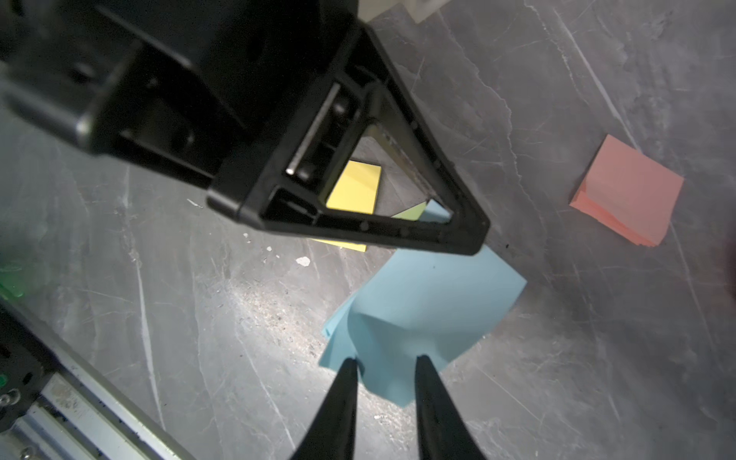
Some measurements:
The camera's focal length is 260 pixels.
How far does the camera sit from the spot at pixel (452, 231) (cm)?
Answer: About 9.3cm
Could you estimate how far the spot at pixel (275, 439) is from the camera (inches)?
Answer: About 9.1in
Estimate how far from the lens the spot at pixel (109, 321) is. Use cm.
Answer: About 25.2cm
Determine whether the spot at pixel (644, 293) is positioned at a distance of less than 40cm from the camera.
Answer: Yes
